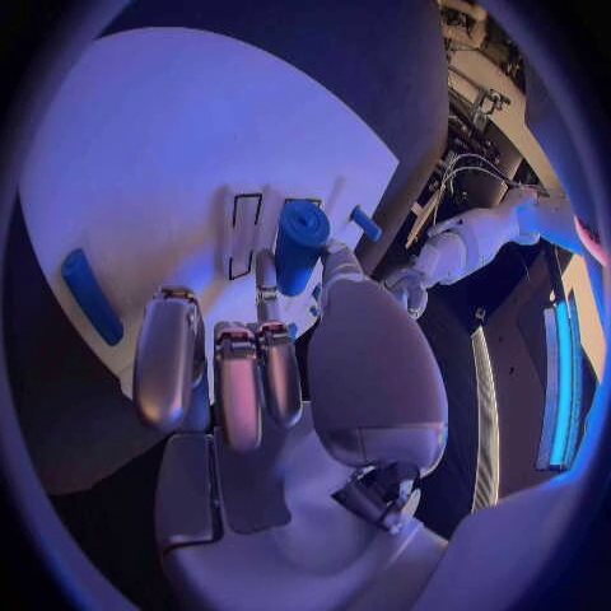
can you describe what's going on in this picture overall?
a robot hand with metallic fingers is reaching over a white surface, with a blue cylinder at its fingertips. other blue cylindrical pieces lie around on the surface, and a second robot arm is visible on the right. the whole view is round, like it's through a fisheye lens.

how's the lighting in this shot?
it's fairly dim with a strong blue-purple tint.

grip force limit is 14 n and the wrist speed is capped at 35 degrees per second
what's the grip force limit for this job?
14 n

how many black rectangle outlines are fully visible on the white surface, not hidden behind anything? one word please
one

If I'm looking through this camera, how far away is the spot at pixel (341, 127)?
11.4 cm.

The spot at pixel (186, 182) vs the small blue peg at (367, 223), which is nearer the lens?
The spot at pixel (186, 182).

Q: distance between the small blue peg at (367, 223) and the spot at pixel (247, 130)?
16.7 cm.

